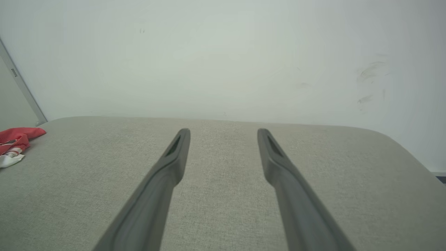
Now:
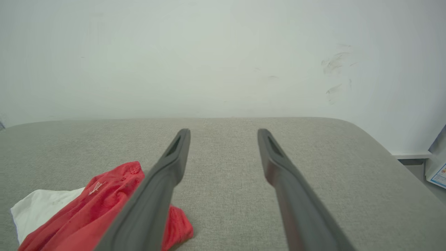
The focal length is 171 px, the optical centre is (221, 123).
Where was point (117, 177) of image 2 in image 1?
hidden
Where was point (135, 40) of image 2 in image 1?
[171, 46]
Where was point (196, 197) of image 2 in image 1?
[231, 196]
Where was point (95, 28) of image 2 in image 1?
[137, 34]
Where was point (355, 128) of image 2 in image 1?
[390, 140]
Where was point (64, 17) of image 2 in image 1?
[110, 23]
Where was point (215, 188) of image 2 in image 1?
[248, 189]
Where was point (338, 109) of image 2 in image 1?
[370, 120]
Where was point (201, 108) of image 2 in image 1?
[228, 111]
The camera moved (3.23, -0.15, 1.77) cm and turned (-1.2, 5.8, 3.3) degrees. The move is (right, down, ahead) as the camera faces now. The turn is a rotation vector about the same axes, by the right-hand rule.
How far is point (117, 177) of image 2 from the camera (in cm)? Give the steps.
Match in image 1: hidden, so can't triangulate
Estimated depth: about 24.1 cm
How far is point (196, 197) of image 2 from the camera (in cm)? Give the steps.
Match in image 1: (231, 196)
Lens distortion: small
Without the rotation = (231, 196) rotated by (1.2, -5.8, -3.3) degrees = (218, 191)
Parallax in x = 218 - 196 = 22 px
Pixels from centre = 218 - 221 = -3 px
Depth = (focal length * move right - pixels from centre * move ahead) / parallax = (171 * 3.23 - (-3) * 1.77) / 22 = (552.33 - (-5.31)) / 22 = 557.64 / 22 = 25.3 cm
